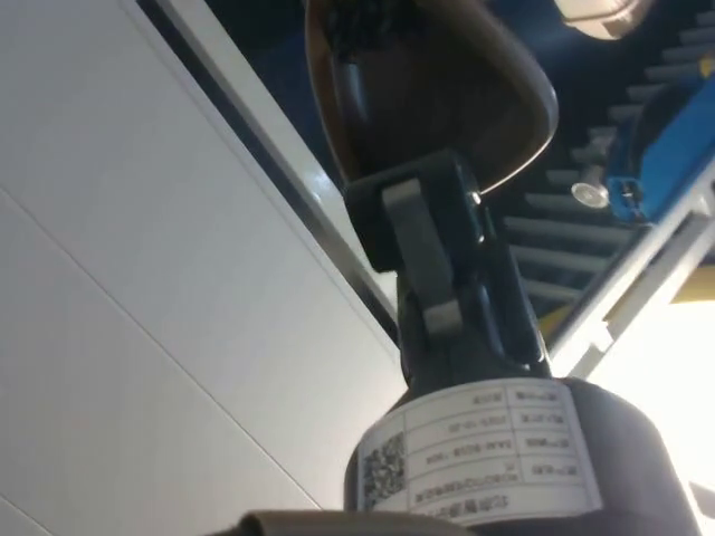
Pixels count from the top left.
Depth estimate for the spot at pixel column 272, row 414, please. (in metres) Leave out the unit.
1.630
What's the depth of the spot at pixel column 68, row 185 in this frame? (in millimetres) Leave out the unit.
1203
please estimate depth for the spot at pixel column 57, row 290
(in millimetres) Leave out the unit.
1262
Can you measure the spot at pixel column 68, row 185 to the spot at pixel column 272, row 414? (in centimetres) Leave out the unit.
71.5
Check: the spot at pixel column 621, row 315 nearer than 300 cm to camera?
Yes
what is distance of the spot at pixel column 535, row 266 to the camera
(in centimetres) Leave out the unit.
248.3
